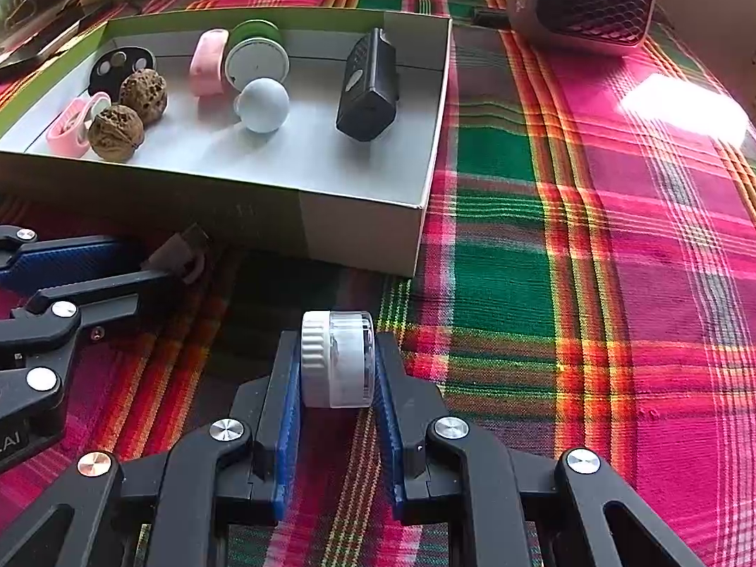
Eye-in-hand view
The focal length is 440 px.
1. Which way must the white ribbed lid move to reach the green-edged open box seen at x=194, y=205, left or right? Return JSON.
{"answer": "left"}
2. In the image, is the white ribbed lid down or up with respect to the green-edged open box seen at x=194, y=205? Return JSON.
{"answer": "down"}
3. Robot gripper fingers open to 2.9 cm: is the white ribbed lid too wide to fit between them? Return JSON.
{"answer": false}
